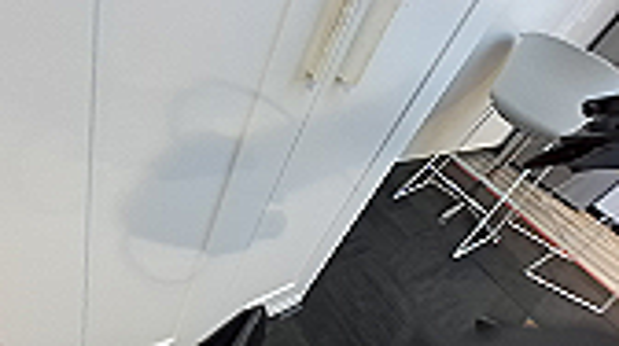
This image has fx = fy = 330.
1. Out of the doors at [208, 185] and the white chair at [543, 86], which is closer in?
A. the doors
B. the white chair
A.
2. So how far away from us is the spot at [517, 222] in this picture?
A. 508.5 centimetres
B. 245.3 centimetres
B.
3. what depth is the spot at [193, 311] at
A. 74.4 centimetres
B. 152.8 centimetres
A.
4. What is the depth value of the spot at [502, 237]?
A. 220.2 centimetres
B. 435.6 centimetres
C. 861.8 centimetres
A.
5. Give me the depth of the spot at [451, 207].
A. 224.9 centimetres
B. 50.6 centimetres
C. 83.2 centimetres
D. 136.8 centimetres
A.
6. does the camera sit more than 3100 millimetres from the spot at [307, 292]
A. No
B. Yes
A.
